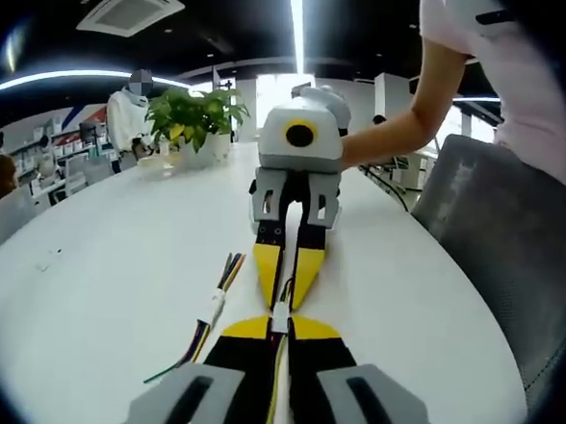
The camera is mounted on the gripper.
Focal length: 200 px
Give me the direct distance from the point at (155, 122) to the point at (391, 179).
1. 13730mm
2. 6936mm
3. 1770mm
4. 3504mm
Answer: 4
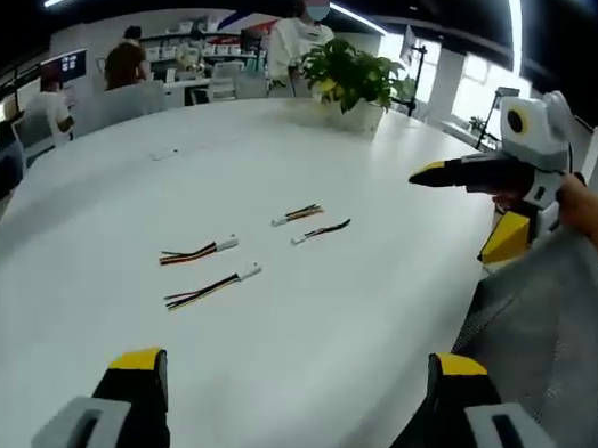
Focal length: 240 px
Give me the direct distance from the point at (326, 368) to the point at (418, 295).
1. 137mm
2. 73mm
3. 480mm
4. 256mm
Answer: 1
